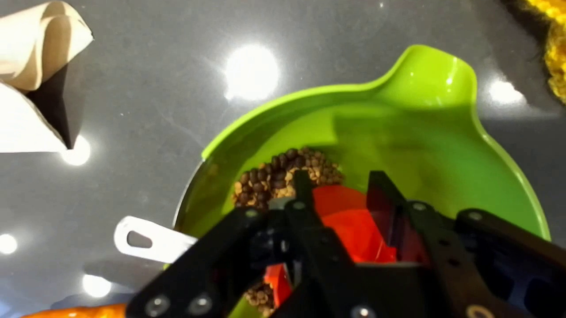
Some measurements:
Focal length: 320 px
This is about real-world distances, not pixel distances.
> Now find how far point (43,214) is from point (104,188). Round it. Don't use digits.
Six centimetres.
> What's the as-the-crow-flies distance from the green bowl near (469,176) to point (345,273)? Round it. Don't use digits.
Thirteen centimetres.
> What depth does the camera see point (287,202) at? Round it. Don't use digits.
Thirteen centimetres.
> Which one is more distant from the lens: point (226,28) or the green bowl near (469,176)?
Point (226,28).
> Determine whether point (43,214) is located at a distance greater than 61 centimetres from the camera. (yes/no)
No.
